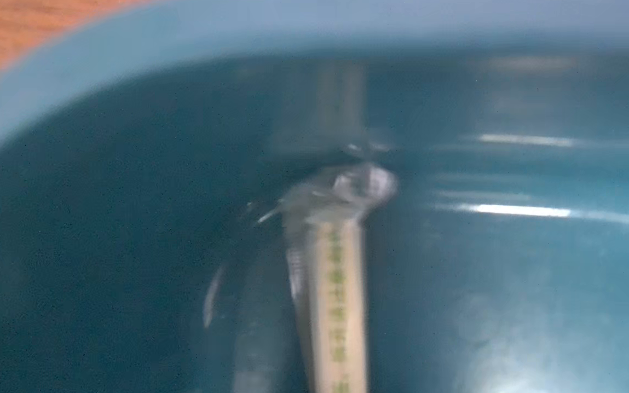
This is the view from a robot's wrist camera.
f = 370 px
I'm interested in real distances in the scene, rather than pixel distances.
Going straight from the spot at 316,315 to the spot at 563,211 covers 6.5 centimetres.
Measured from the camera, the spot at 455,192 is 8.7 centimetres away.
In camera coordinates, the spot at 563,211 has a depth of 8.2 centimetres.
From the lens, the spot at 399,220 is about 9.0 centimetres away.
The depth at the spot at 474,238 is 8.7 centimetres.
The distance from the camera to the spot at 456,294 is 8.8 centimetres.
